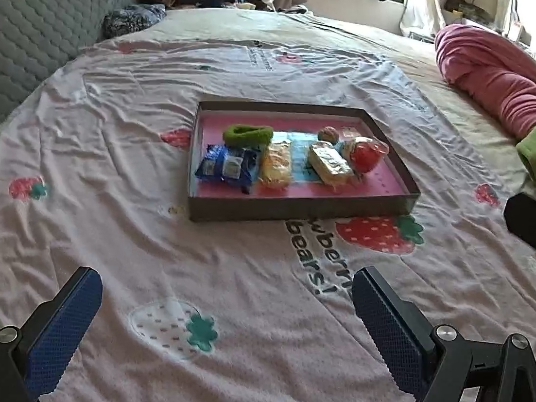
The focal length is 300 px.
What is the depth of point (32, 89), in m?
0.657
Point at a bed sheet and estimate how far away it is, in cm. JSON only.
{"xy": [227, 357], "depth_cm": 21.7}
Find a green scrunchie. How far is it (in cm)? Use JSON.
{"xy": [240, 136], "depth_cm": 39.6}
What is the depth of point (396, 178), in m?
0.390
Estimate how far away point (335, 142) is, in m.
0.437
